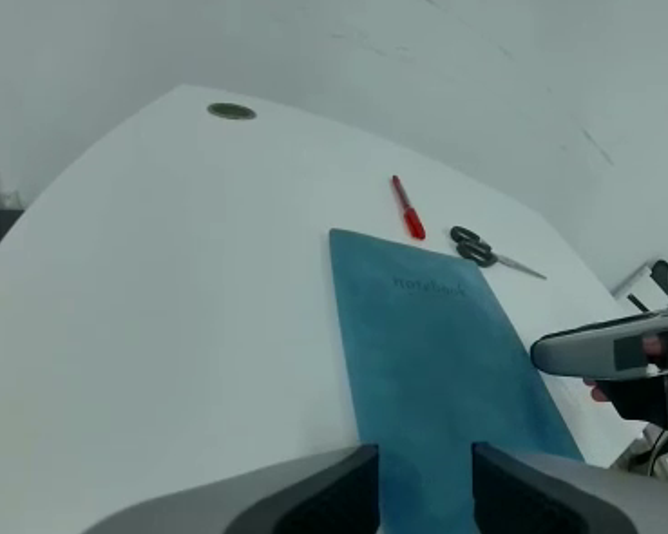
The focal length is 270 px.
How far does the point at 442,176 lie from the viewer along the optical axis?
19.16 inches

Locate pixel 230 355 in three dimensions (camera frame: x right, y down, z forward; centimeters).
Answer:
(-5.1, 4.1, 13.2)

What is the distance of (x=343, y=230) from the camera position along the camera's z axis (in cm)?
21.9

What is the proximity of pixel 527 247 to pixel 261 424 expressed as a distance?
46.3 cm

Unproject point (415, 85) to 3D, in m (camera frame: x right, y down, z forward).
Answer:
(0.173, -0.463, 0.623)

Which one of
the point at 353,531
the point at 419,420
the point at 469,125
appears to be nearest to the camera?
the point at 353,531

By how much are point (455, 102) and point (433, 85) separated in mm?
77

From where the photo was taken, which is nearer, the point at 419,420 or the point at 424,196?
the point at 419,420

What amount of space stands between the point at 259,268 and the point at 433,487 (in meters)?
0.159

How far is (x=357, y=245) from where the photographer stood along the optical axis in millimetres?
210

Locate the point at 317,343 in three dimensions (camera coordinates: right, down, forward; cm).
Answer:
(-1.0, 4.1, 15.0)

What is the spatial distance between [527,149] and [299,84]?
2.304 feet

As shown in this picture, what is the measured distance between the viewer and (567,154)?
724 mm

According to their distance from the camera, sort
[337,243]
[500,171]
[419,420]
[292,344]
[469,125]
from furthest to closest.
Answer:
[500,171] → [469,125] → [337,243] → [292,344] → [419,420]

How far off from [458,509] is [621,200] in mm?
1547

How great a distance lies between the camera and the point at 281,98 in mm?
640

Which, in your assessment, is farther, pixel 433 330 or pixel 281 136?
pixel 281 136

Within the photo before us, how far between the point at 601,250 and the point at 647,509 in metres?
1.772

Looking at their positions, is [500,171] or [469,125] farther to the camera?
[500,171]

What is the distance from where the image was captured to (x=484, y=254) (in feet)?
0.926

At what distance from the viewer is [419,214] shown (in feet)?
1.039

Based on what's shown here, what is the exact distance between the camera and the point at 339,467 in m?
0.083

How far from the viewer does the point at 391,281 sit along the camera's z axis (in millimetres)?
189
